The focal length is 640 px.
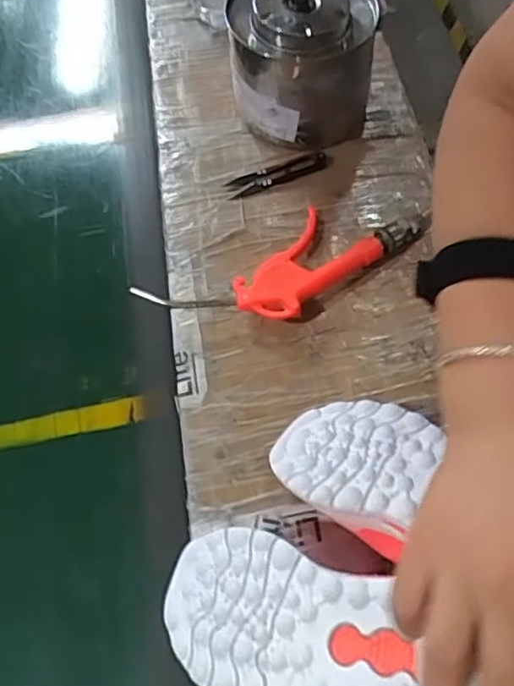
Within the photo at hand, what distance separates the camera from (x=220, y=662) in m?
0.38

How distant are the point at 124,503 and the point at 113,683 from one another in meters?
0.12

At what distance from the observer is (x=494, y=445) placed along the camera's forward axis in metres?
0.29

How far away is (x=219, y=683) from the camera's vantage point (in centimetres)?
38.0

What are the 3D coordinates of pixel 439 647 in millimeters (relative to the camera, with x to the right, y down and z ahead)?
(74, 123, 262)

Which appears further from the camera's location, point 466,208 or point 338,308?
point 338,308

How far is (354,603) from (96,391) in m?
0.30

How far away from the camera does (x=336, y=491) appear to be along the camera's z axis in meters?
0.41

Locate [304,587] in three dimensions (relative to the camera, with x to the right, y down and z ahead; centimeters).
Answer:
(2.8, 13.9, 37.5)

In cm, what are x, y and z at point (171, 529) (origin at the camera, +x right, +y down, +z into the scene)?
(-6.4, 14.2, 51.2)

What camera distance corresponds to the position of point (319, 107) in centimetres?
59.3

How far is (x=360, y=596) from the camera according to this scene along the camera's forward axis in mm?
357

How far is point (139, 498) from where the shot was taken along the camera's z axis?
1.727 ft

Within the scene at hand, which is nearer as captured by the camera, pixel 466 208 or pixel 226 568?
pixel 466 208

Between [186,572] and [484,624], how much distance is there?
225 mm

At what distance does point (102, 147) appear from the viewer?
2.350 ft

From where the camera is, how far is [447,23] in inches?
77.71

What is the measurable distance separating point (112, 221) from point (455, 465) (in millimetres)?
459

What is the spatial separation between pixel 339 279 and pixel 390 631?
0.29 metres

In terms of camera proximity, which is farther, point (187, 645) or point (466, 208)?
point (187, 645)

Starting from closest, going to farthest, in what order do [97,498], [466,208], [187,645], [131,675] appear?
[466,208] → [187,645] → [131,675] → [97,498]

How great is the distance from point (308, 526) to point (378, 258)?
0.23m

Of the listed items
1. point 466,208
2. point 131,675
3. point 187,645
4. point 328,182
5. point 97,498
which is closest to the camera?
point 466,208
